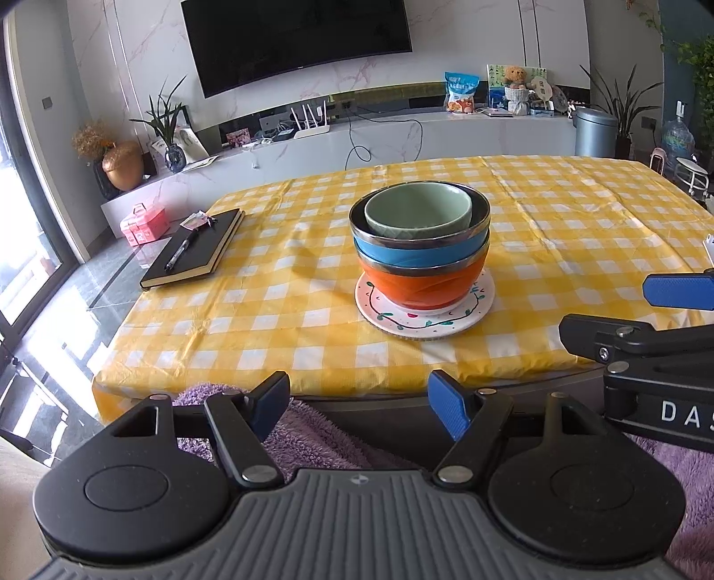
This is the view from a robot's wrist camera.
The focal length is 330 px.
Please tell me the depth of the black notebook as seen from the camera. Answer in cm. A rough figure will do. Leave out the unit. 50
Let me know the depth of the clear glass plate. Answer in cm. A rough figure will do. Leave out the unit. clear glass plate not found
Work out how far the green bowl is from the camera's viewpoint. Answer in cm. A rough figure will do. Leave out the unit. 32
